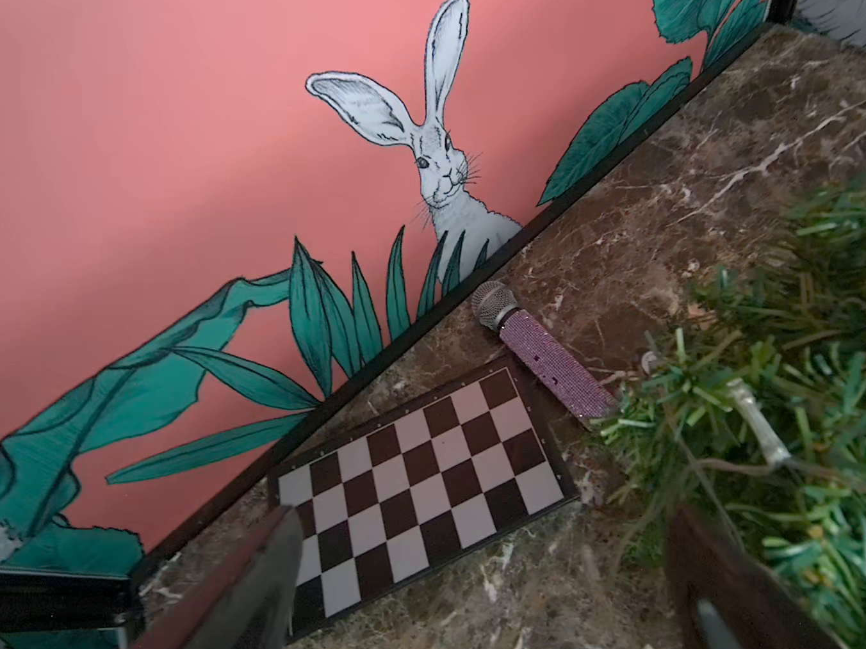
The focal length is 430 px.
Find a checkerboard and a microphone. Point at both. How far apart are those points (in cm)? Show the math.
Checkerboard: pixel (408, 493), depth ≈ 40.4 cm
Microphone: pixel (553, 365), depth ≈ 43.1 cm
Gap in the image plane ≈ 17.7 cm
Depth gap = 43.1 − 40.4 = 2.7 cm
Total distance = √(gap in the image plane² + depth gap²) = √(17.7² + 2.7²) = 17.9 cm
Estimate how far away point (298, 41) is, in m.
0.322
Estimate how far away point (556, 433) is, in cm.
43.3
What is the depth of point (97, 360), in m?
0.341
